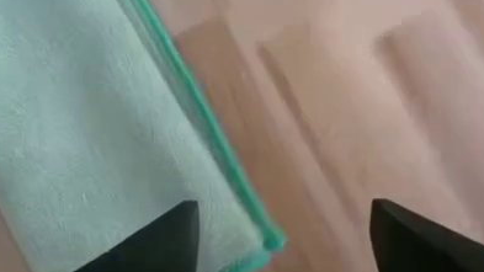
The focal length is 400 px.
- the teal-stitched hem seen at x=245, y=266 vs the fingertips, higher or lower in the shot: lower
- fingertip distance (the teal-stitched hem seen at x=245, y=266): 7.2 cm
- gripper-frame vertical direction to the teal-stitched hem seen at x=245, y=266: down
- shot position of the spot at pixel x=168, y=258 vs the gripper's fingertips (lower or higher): lower
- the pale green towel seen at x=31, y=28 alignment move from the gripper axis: left 11.0 cm and up 4.4 cm
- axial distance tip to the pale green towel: 9.0 cm
